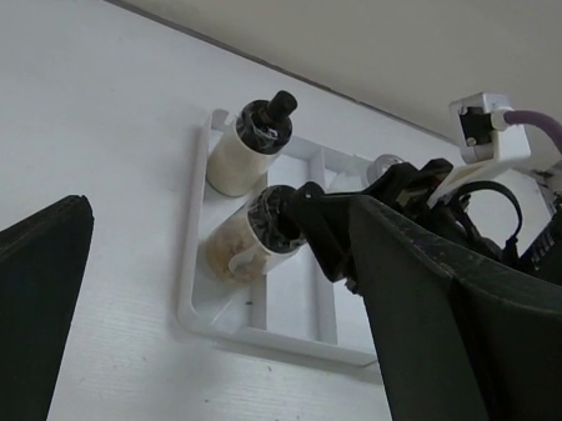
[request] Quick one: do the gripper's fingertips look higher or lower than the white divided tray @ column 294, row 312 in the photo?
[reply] Higher.
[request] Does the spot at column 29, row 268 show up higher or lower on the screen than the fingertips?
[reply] Lower.
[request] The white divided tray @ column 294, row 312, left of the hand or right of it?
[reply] Right.
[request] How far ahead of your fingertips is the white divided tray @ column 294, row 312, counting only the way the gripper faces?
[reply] 11.1 centimeters.
